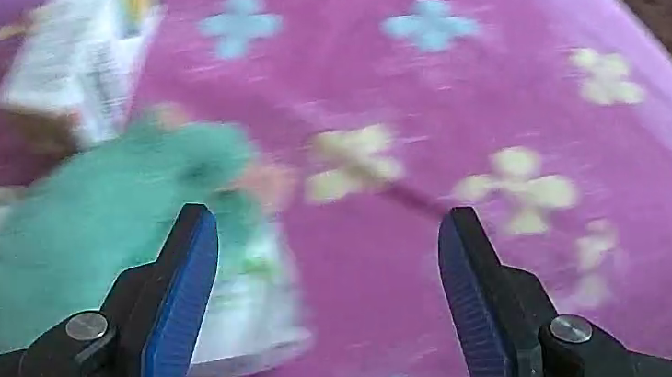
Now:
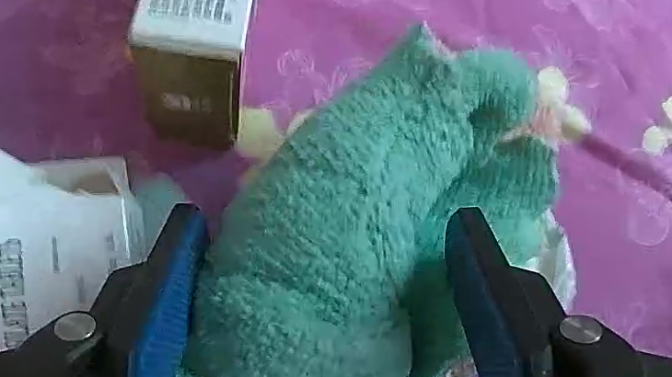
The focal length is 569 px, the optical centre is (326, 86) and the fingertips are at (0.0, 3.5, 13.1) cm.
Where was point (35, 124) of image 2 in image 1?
out of view
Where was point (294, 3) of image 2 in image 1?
[154, 80]
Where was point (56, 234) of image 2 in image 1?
out of view
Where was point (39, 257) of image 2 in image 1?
out of view
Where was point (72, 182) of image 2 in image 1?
out of view
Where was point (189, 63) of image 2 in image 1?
[36, 120]
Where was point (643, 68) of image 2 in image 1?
[482, 122]
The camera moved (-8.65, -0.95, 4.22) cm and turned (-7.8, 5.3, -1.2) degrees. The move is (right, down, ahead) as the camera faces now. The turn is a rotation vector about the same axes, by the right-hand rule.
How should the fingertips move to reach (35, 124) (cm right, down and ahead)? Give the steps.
Match in image 1: out of view, so can't triangulate
Estimated depth ≈ 15.8 cm
Right of the camera ≈ -8.9 cm
Down from the camera ≈ 1.2 cm
From the fingertips = (right, down, depth) − fingertips = (-8.9, 1.2, 15.8) − (0.0, 3.5, 13.1) = (-8.9, -2.3, 2.7) cm
Would the fingertips close on that exact spot? no
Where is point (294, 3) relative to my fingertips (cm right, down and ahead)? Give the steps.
Match in image 1: (154, 80)
Lens distortion: small
Without the rotation = (154, 80) rotated by (7.8, -5.3, 1.2) degrees = (93, -4)
Shift in x = 93 − 294 = -201 px
Pixels from centre = 93 − 326 = -233 px
Depth = (focal length × move right − pixels from centre × move ahead) ÷ shift = (569 × (-8.65) − (-233) × 4.22) ÷ (-201) = (-4921.85 − (-983.26)) ÷ (-201) = -3938.59 ÷ (-201) = 19.6 cm
Right of the camera = (x − centre x) × depth ÷ focal length = (294 − 326) × 19.6 ÷ 569 = -1.1 cm
Down from the camera = (y − centre y) × depth ÷ focal length = (3 − 86) × 19.6 ÷ 569 = -2.9 cm
From the fingertips = (right, down, depth) − fingertips = (-1.1, -2.9, 19.6) − (0.0, 3.5, 13.1) = (-1.1, -6.4, 6.5) cm
Would the fingertips close on that exact spot? no
